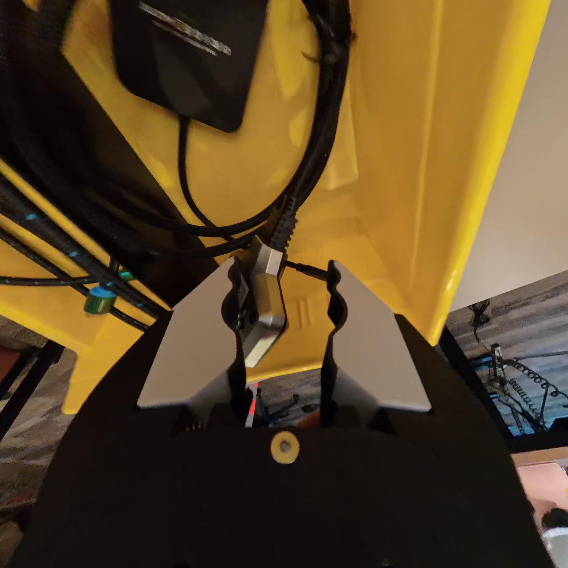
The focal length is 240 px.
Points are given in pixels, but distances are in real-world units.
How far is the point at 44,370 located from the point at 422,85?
745 mm

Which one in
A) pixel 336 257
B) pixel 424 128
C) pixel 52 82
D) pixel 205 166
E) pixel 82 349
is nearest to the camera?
pixel 424 128

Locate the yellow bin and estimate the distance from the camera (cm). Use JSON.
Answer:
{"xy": [430, 153], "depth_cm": 9.2}

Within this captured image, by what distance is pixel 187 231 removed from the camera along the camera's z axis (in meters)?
0.156

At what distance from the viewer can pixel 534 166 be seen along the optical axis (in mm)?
173

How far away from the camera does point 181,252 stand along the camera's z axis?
0.488 feet

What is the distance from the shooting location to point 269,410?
269.0 cm

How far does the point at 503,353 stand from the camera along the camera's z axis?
6.554 ft

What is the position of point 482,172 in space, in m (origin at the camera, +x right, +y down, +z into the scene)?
(0.062, -0.035, 0.074)

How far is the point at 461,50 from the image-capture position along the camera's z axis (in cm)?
6.7

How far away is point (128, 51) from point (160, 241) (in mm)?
94

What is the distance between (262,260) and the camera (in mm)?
129

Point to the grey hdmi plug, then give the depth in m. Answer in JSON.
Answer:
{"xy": [264, 304], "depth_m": 0.120}

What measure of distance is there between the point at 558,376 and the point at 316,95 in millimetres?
3818

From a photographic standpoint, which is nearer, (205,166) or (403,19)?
(403,19)

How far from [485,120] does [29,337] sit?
2107 mm

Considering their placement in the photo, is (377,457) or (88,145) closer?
(377,457)

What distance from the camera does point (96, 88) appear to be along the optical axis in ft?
0.418

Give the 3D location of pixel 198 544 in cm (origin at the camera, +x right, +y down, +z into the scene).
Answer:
(-1.4, 4.1, 3.8)
